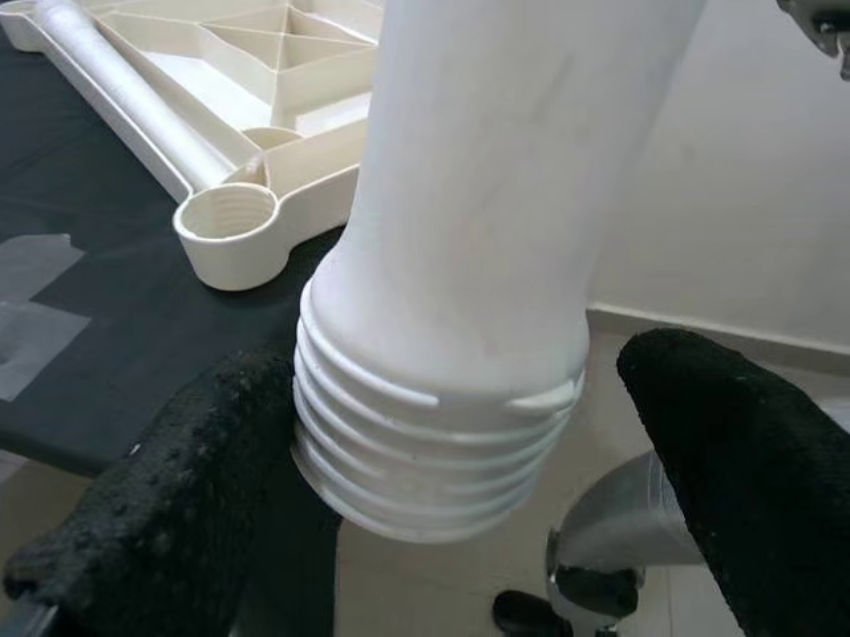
the empty round leg socket seen at 233,226 width across = 5.3 centimeters
